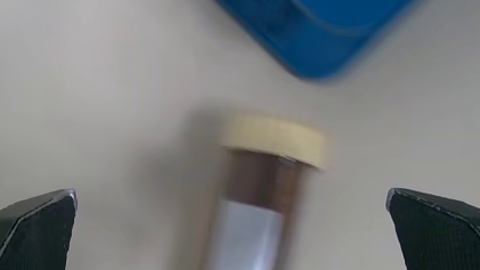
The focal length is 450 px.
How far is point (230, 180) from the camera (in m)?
0.149
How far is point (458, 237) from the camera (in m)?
0.076
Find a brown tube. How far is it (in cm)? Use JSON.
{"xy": [273, 152], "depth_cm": 14.2}
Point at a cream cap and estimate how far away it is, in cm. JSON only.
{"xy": [252, 132], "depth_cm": 14.7}
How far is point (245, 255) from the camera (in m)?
0.142
